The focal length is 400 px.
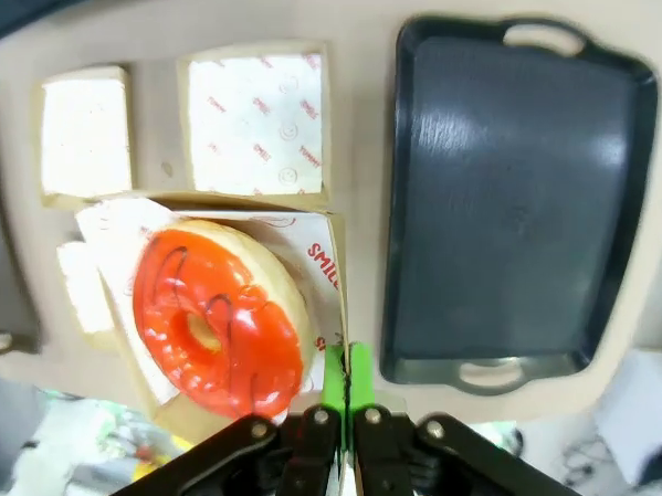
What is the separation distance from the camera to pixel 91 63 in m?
0.338

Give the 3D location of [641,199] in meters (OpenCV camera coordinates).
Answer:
(0.337, -0.056, 0.341)

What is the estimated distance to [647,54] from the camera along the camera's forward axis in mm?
301

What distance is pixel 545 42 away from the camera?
30.9cm

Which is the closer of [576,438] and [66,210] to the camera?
[66,210]

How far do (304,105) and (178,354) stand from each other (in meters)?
0.265

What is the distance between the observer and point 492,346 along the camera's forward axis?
0.448 metres

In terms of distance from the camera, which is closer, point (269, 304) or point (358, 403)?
point (358, 403)

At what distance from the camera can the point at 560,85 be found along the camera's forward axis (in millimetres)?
326

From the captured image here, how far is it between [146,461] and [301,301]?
85.7cm

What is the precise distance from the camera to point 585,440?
68.63 inches

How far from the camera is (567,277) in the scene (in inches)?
16.02

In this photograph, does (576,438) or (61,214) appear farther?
(576,438)

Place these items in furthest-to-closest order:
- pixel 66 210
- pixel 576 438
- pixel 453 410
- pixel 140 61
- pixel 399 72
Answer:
pixel 576 438
pixel 453 410
pixel 66 210
pixel 140 61
pixel 399 72

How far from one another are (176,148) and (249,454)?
1.152 ft

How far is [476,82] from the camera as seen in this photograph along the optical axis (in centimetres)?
33.2

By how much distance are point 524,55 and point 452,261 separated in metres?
0.222

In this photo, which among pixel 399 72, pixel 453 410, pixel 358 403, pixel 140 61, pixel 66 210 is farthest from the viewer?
pixel 453 410

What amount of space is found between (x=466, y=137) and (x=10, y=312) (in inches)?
26.35

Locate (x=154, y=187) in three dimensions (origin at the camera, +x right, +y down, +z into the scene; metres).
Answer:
(-0.186, -0.065, 0.391)

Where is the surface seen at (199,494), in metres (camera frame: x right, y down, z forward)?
(-0.030, 0.055, 0.075)

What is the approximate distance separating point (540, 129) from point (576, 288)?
197 mm

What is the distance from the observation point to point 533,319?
43.0cm
